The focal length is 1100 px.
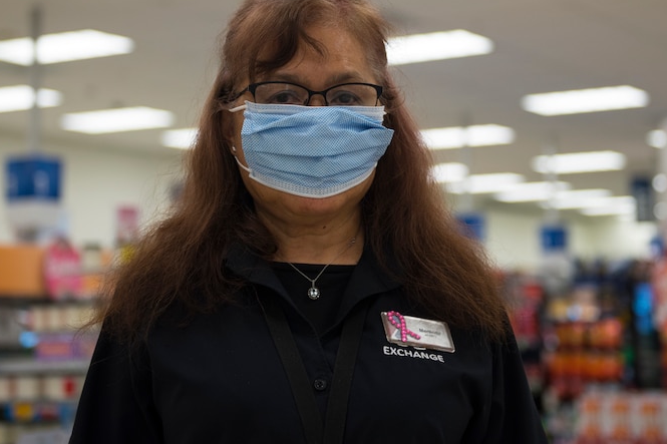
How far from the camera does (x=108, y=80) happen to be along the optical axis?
13.0 metres

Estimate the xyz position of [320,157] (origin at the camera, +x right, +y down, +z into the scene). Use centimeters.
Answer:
(-2, -10, 170)

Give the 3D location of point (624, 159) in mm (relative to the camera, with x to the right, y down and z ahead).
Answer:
(5114, -1094, 19475)

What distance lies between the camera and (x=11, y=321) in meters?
7.88

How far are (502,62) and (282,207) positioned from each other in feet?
34.9

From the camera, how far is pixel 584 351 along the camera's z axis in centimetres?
1415

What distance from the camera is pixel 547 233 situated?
19053 mm

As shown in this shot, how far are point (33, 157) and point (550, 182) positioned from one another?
951cm

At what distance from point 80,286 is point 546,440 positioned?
6.98 metres

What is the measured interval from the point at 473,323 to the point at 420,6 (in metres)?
8.21

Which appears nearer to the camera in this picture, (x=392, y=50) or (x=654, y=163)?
(x=392, y=50)

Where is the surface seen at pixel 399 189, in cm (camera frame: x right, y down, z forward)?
(12, -6, 194)

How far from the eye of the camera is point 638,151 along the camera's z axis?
18489 millimetres

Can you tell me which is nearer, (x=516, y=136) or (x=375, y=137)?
(x=375, y=137)

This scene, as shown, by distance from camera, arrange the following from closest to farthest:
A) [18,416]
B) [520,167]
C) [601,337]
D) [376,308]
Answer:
[376,308] < [18,416] < [601,337] < [520,167]

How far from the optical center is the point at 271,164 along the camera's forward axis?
174 centimetres

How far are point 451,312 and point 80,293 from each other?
703cm

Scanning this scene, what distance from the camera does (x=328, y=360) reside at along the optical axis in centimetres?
166

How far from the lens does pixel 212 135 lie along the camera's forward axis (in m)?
1.91

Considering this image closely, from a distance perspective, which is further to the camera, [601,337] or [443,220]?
[601,337]

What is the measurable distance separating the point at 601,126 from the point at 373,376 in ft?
48.9

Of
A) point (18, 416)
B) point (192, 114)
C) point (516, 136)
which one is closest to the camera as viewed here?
point (192, 114)

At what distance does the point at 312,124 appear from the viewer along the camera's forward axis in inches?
67.7
